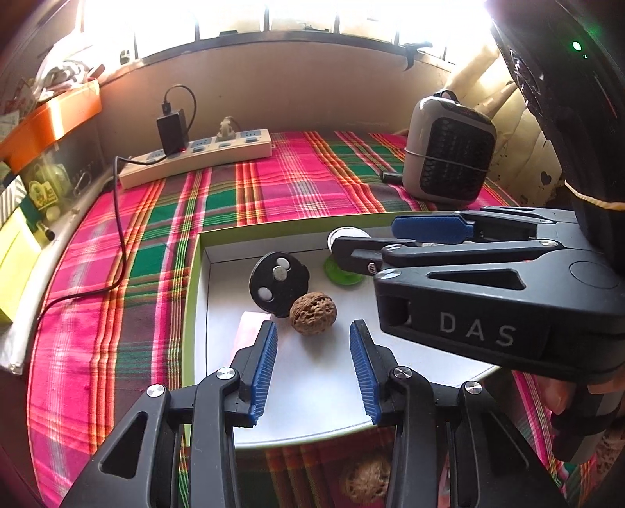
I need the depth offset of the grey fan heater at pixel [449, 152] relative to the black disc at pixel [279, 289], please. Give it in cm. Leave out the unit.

6.2

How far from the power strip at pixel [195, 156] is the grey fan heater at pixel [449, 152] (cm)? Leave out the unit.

33.7

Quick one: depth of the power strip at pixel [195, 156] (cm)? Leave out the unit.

29.8

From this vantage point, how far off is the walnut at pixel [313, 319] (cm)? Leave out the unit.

14.1

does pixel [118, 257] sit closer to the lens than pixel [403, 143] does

Yes.

